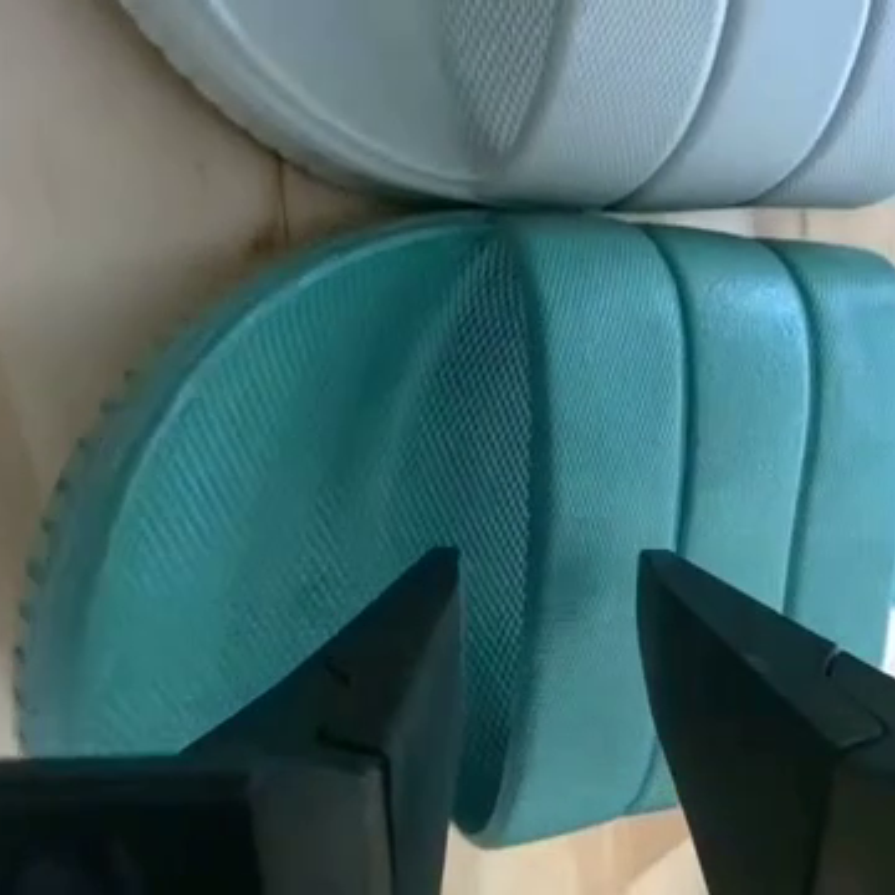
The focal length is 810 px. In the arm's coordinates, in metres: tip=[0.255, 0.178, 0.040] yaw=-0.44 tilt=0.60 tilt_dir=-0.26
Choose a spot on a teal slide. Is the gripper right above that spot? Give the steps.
Teal slide: at (550, 394)
Where the gripper would land: (574, 580)
Error right in the image ~ -0.002 m
Error up in the image ~ 0.025 m
Image right, in the arm's axes = (cos(yaw), sin(yaw)) = (cos(-0.44), sin(-0.44)) = (0.905, -0.426)
Image up, in the arm's axes = (-sin(yaw), cos(yaw)) = (0.426, 0.905)
Move = error right * image right + error up * image up = -0.002 * (0.905, -0.426) + 0.025 * (0.426, 0.905) = (0.009, 0.023) m
Target = tip + move = (0.255, 0.178) + (0.009, 0.023) = (0.264, 0.201) m
Length of the move = sqrt(0.009**2 + 0.023**2) = 0.025 m
Lined up (within 0.02 m)? 0.025 >= 0.02, so no
